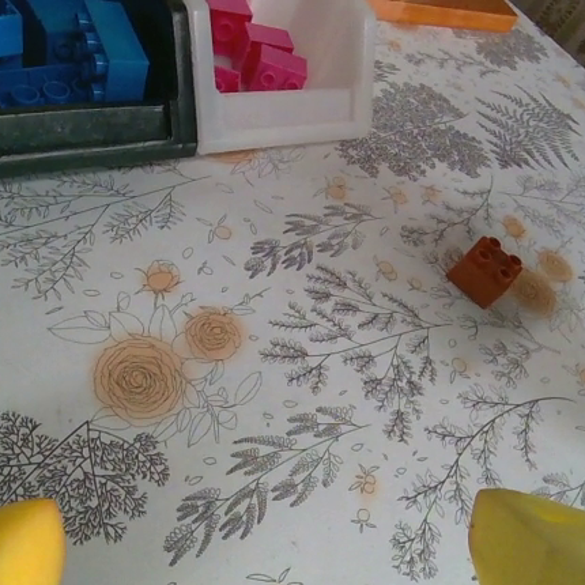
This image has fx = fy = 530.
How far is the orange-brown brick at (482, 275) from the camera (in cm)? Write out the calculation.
True size ≈ 3.3 cm
Edge pixels: (466, 294), (502, 252)
Size in the image = √((502 - 466)² + (294 - 252)²) = 55 px
Distance from the camera = focal length · true size / size in the image = 530 · 3.3 / 55 = 31.8 cm
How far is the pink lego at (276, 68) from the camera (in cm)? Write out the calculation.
True size ≈ 3.3 cm
Edge pixels: (255, 68), (306, 68)
Size in the image = 306 - 255 = 51 px
Distance from the camera = focal length · true size / size in the image = 530 · 3.3 / 51 = 34.3 cm
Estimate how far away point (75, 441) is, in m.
0.208
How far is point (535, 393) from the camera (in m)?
0.298
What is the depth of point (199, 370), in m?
0.241
